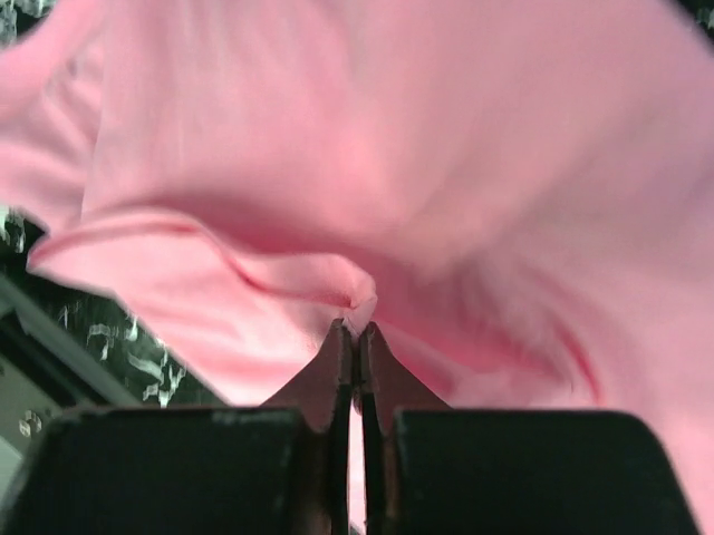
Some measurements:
Q1. Distance of the point at (308, 136) from the lens, in cm?
A1. approximately 15.2 cm

Q2. How do the point at (494, 64) and the point at (462, 243) compare, which is closer to the camera?
A2. the point at (494, 64)

Q3. Guess how far the point at (630, 328) is from the lens. (Unit: cm)
A3. approximately 14.4 cm

Q4. Tell me which of the point at (289, 353) and the pink cloth at (391, 145) sits nearer to the lens.
A4. the pink cloth at (391, 145)

Q5. For this image, determine the depth of the point at (596, 326). (Unit: cm)
A5. approximately 14.8 cm

Q6. Camera distance of the point at (287, 127), in cm?
A6. approximately 15.3 cm

Q7. what is distance between the pink cloth at (391, 145) and the point at (494, 64)
(Unit: cm)
A7. approximately 3.9 cm

